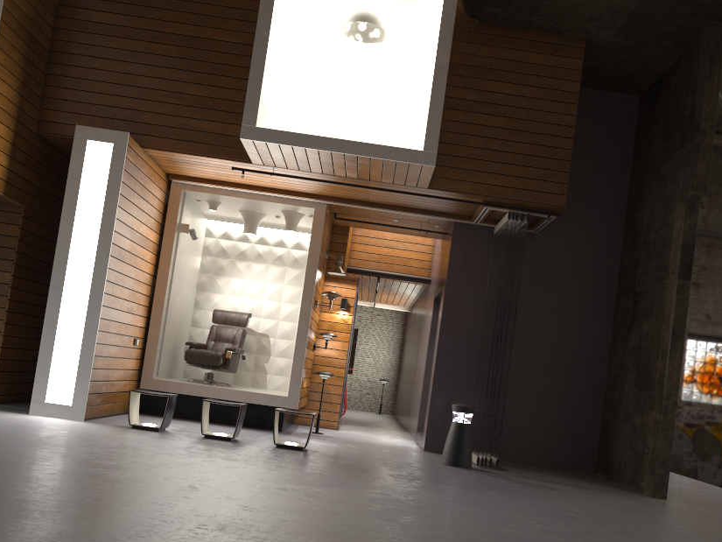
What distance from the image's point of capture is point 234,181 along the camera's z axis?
9961mm

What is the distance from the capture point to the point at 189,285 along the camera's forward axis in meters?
11.2

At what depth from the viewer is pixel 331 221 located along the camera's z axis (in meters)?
11.5

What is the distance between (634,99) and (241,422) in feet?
22.0

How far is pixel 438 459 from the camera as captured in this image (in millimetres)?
9021

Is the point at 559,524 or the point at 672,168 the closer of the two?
the point at 559,524

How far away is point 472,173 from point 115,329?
439 cm

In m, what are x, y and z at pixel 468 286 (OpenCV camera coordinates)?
(1.42, 0.21, 10.16)

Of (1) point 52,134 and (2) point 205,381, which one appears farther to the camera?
(2) point 205,381

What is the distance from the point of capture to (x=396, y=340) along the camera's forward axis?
766 inches

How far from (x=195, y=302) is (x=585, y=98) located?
20.5ft

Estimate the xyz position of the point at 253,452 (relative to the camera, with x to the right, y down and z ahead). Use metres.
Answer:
(-1.02, 1.72, 7.30)

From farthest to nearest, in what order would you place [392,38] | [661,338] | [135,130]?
[392,38] > [135,130] > [661,338]

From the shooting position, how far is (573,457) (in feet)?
32.3

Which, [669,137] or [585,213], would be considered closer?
[669,137]

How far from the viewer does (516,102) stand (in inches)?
355

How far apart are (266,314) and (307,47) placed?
3.90 metres

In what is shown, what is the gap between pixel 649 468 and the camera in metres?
8.05

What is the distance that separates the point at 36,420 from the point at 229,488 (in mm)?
3379

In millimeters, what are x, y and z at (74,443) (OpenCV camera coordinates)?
(-2324, 1402, 6295)

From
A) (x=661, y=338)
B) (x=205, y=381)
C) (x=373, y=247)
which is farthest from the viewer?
(x=373, y=247)

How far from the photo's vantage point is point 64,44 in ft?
29.9

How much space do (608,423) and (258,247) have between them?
564cm
